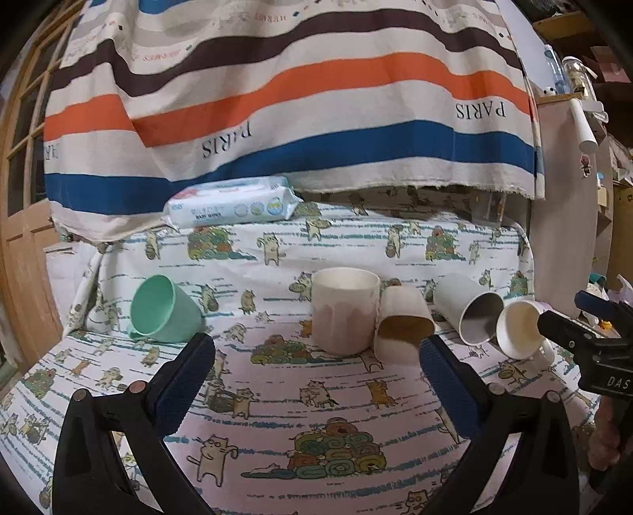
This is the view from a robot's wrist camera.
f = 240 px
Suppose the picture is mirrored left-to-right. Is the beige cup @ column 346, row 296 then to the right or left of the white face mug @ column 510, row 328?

right

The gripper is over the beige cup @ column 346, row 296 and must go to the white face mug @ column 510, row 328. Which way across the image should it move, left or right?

right

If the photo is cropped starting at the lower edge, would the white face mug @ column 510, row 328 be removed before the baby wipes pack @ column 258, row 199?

yes

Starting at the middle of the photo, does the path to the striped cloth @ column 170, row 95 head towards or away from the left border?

towards

